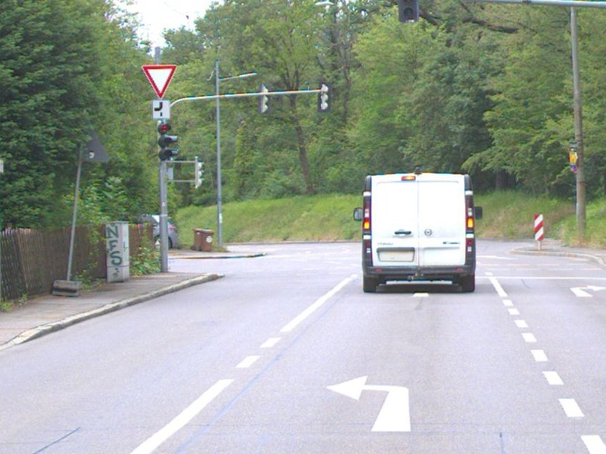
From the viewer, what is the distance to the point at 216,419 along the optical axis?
1760 cm

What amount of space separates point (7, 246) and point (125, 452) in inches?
752

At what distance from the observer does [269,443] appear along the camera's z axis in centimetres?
1575

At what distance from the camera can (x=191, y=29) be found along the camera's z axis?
53.7m

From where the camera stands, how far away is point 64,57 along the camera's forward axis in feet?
128

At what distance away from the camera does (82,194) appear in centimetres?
4076

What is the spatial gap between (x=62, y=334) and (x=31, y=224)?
8894mm

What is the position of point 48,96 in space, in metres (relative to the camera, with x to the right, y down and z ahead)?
(-3.95, -2.01, 38.76)

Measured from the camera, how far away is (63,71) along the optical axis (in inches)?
1523

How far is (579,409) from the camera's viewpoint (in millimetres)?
18116

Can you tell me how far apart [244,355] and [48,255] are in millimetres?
13244

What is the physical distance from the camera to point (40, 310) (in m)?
34.7

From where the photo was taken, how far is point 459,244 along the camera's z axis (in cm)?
3970

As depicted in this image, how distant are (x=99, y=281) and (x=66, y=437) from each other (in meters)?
25.9

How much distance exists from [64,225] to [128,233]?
23.6 ft

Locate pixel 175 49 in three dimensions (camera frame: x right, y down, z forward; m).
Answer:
(-2.83, -3.94, 55.42)

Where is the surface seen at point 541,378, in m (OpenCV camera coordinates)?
(2.06, 1.30, 21.33)
